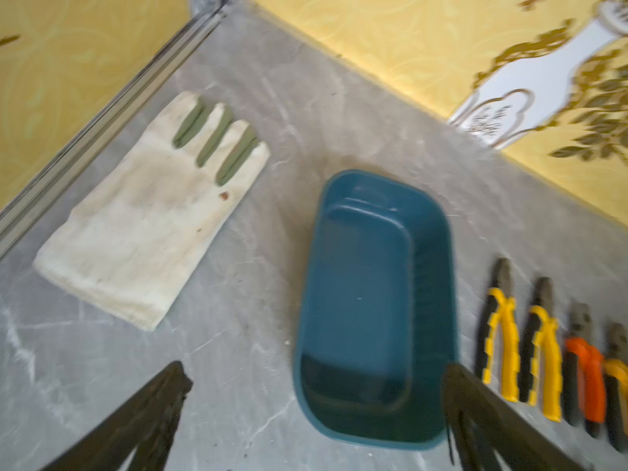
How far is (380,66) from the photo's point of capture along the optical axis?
46.9 centimetres

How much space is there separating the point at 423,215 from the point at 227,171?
25.0 cm

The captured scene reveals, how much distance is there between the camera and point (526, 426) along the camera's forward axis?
65 mm

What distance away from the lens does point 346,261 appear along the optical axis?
330 millimetres

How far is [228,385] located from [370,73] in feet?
1.674

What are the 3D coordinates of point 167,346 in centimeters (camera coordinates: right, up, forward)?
(-14.2, -10.0, 25.5)

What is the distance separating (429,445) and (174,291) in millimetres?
268

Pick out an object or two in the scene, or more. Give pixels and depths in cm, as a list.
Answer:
- dark teal storage box (373, 293): 32.7 cm

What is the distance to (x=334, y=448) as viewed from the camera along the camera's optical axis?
10.54 inches

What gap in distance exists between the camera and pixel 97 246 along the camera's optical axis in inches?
10.08

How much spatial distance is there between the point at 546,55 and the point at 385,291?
1.308ft

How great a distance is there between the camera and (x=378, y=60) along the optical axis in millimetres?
462

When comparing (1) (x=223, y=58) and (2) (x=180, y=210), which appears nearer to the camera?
(2) (x=180, y=210)

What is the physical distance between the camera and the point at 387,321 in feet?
1.055

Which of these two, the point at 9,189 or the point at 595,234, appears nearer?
the point at 9,189

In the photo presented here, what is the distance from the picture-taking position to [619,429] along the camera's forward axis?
1.149 ft

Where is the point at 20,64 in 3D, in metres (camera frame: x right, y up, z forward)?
(-0.289, 0.157, 0.250)
